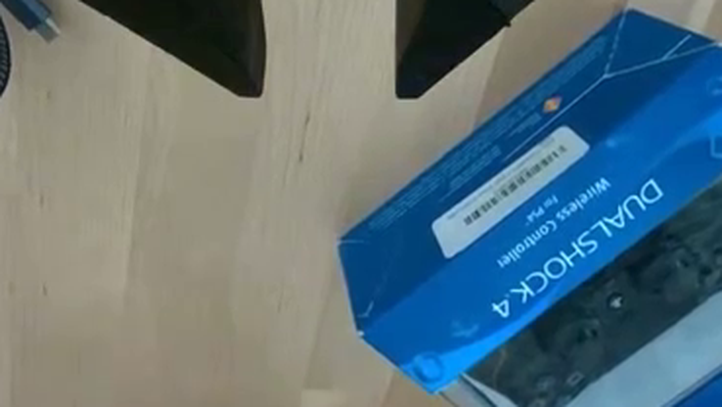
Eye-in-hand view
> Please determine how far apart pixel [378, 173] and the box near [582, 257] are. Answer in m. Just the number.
0.098
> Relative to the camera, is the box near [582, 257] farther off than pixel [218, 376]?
no
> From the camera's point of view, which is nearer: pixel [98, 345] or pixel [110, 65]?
pixel [110, 65]
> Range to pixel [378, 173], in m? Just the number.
0.292
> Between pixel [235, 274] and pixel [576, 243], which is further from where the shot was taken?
pixel [235, 274]
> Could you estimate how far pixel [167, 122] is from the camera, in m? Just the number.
0.267
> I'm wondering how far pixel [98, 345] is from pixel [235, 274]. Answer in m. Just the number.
0.076
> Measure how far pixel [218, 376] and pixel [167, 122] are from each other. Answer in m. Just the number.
0.141
